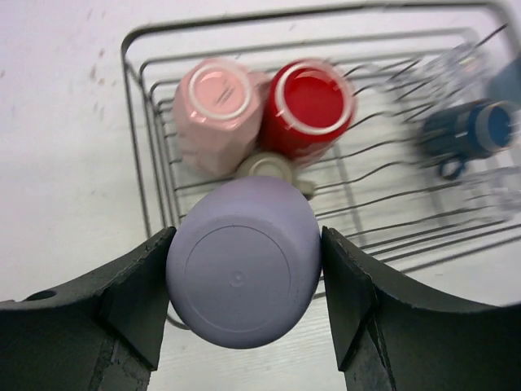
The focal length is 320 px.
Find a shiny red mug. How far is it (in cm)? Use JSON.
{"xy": [311, 103], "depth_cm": 28.6}
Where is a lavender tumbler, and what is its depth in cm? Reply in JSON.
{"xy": [242, 273], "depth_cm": 11.4}
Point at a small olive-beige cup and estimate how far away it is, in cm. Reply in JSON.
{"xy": [268, 167], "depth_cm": 30.0}
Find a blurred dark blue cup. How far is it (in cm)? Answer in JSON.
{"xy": [464, 134], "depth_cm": 33.2}
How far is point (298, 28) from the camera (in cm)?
42.9
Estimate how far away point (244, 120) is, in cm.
24.6
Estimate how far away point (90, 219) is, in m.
0.336
